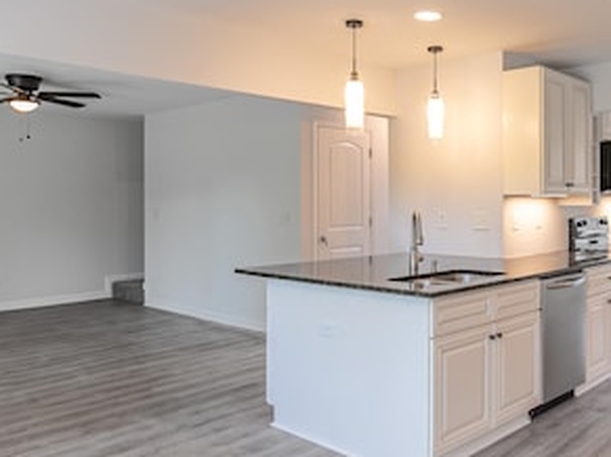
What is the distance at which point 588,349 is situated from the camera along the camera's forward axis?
13.5 feet

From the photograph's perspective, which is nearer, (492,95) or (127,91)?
(492,95)

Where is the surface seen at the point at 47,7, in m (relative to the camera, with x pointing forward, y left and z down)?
(3.51, 1.32, -1.16)

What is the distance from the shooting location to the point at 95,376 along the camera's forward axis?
16.6ft

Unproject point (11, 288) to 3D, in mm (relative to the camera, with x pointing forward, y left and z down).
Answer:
(8244, 3516, 736)

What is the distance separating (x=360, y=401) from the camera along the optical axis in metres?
3.27

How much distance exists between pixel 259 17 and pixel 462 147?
6.23 feet

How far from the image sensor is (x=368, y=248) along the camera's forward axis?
6.43 m

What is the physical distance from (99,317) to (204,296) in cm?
128

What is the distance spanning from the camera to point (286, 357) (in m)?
3.72

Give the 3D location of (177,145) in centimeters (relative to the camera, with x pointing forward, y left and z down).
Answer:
(757, 144, -96)

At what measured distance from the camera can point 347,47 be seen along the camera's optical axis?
179 inches

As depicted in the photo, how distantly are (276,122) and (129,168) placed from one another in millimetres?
3654

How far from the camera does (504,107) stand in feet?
15.0

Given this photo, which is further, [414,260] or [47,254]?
[47,254]

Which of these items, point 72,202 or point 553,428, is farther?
point 72,202

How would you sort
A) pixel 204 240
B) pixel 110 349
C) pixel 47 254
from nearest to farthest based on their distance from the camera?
pixel 110 349 < pixel 204 240 < pixel 47 254

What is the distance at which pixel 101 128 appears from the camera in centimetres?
887

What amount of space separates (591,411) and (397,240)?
224 cm

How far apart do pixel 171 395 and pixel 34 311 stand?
4.28 m

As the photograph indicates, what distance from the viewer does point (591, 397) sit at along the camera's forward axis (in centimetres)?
408

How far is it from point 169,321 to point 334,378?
160 inches

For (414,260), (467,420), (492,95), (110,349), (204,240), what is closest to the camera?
(467,420)
